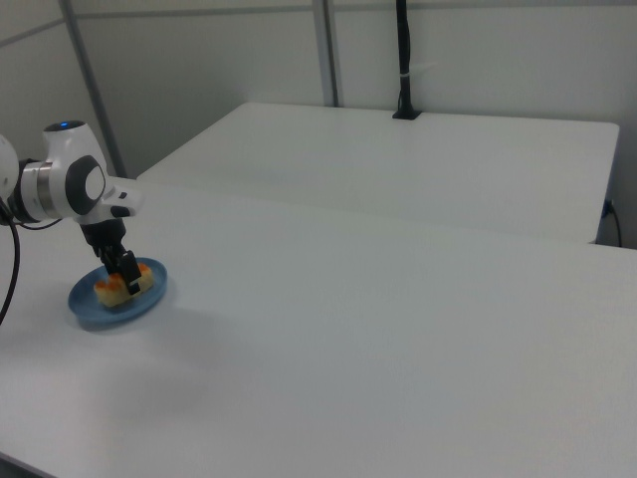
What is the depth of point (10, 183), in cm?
78.0
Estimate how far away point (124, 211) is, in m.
1.097
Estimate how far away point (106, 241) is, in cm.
113.3
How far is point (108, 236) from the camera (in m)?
1.132
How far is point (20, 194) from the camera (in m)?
0.966
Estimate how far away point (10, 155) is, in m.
0.774
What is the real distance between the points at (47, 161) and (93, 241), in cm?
19.7
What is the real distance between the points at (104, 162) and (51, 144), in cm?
10.2
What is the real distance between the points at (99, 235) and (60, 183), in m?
0.181
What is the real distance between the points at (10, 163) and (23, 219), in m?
0.252
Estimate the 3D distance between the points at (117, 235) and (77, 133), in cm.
21.3
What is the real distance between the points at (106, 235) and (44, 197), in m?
0.179
